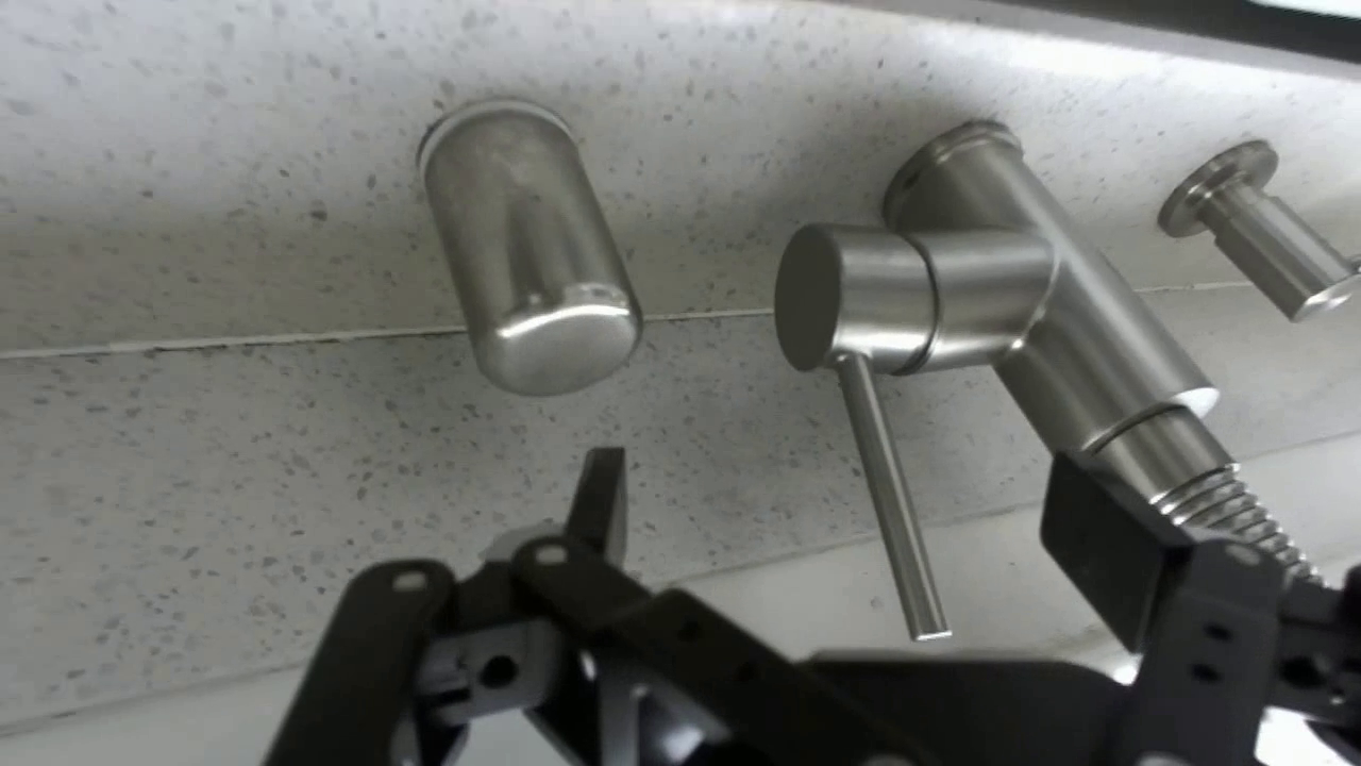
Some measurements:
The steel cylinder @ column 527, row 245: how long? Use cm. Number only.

7.8

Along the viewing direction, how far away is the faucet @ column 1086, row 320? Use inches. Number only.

9.2

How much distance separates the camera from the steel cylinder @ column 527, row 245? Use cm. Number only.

18.2

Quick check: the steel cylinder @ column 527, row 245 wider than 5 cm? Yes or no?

no

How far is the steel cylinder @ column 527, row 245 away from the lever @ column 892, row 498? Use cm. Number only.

11.1

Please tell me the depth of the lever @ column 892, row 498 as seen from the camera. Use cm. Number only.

20.2

